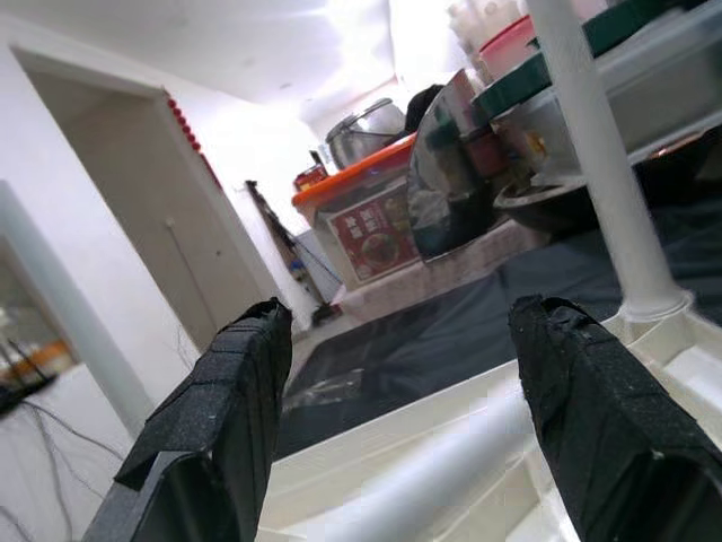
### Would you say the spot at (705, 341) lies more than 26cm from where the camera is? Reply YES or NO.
YES

